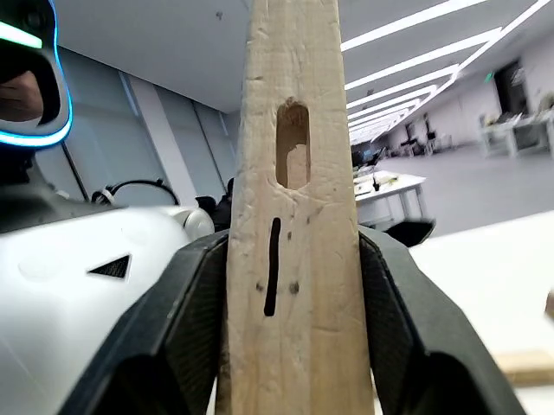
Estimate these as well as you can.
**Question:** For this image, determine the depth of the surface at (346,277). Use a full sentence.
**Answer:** Judging by eye, the surface at (346,277) is 7.6cm from the camera.

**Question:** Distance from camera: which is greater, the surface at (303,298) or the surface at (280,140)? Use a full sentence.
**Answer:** Comparing the surface at (303,298) with the surface at (280,140), the object at greater depth is the surface at (280,140).

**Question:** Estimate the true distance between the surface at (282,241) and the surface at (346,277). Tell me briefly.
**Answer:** The surface at (282,241) and the surface at (346,277) are 2.1cm apart.

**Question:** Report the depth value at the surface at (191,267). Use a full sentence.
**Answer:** Relative to the camera, the surface at (191,267) sits at a depth of 6.7cm.

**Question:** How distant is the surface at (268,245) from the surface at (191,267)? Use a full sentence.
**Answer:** The distance from the surface at (191,267) to the surface at (268,245) is 2.3cm.

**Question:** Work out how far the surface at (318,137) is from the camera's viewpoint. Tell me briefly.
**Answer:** The camera is separated from the surface at (318,137) by 9.0cm.

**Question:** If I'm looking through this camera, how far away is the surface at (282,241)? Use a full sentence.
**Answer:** The range from the camera to the surface at (282,241) is 8.0cm.

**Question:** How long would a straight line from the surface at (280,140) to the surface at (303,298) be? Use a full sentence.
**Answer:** The direct distance between the surface at (280,140) and the surface at (303,298) works out to 5.6cm.

